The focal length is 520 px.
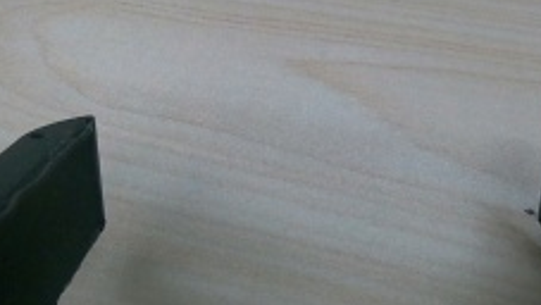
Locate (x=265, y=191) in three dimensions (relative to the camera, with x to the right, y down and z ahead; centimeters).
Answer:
(-0.1, 0.8, 11.4)

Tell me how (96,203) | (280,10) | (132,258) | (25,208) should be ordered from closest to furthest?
(25,208) → (96,203) → (132,258) → (280,10)

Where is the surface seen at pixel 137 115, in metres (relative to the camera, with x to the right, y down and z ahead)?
(-0.032, -0.009, 0.124)

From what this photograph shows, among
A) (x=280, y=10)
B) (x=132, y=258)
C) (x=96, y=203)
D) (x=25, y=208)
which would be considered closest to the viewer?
(x=25, y=208)

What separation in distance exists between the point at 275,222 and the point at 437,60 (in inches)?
2.23

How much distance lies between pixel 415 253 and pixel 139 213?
0.058 meters

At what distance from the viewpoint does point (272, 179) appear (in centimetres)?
11.5

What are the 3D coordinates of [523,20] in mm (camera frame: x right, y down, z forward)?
(65, -34, 129)

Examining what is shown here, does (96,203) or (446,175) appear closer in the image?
(96,203)

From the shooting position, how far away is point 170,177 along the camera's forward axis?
11.7 cm

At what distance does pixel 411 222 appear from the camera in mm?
109

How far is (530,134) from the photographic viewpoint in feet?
0.379

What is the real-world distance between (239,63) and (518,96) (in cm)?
6.7

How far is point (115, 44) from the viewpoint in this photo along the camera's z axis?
0.441 feet

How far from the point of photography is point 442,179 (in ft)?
0.369

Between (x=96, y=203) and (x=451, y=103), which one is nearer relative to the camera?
(x=96, y=203)

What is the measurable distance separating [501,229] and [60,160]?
0.278 feet

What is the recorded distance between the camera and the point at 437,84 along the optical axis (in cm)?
12.3

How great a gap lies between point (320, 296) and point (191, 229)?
0.030 meters

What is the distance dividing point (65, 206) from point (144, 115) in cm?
5.0

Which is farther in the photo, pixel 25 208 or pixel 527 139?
pixel 527 139

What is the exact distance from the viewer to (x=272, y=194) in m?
0.114

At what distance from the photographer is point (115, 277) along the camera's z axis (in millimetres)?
108
